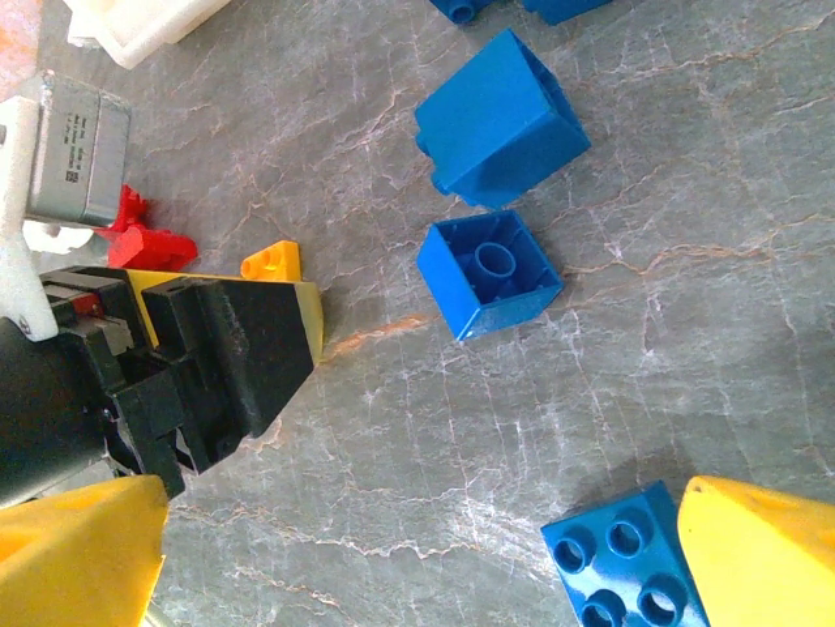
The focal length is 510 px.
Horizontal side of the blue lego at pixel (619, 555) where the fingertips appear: left
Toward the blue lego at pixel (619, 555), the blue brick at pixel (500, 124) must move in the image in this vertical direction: down.
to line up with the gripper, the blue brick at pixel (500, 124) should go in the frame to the left.
